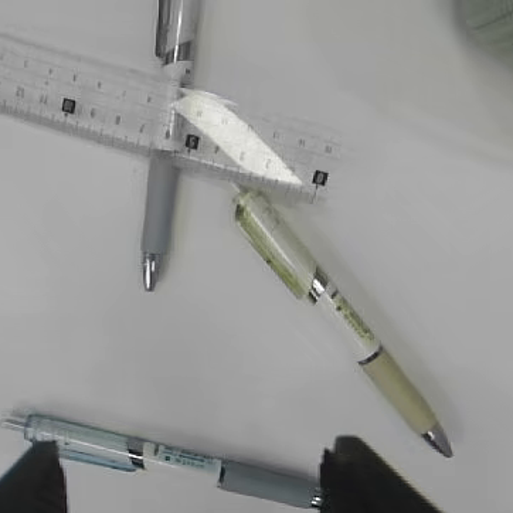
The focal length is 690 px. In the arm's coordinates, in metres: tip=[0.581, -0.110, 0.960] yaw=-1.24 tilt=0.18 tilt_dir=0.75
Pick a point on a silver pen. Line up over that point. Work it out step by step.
Silver pen: pixel (180, 53)
Spot straight below the gripper: (213, 271)
Offset right in the image ~ -0.012 m
Offset up in the image ~ 0.082 m
Image right, in the arm's axes = (cos(yaw), sin(yaw)) = (cos(-1.24), sin(-1.24)) = (0.325, -0.946)
Image up, in the arm's axes = (-sin(yaw), cos(yaw)) = (0.946, 0.325)
Move = offset right * image right + offset up * image up = -0.012 * (0.325, -0.946) + 0.082 * (0.946, 0.325) = (0.074, 0.038) m
New position = tip + move = (0.581, -0.110) + (0.074, 0.038) = (0.655, -0.072) m
Distance to move = sqrt(0.074**2 + 0.038**2) = 0.083 m
Lined up to begin with (within 0.02 m)? 0.083 >= 0.02, so no
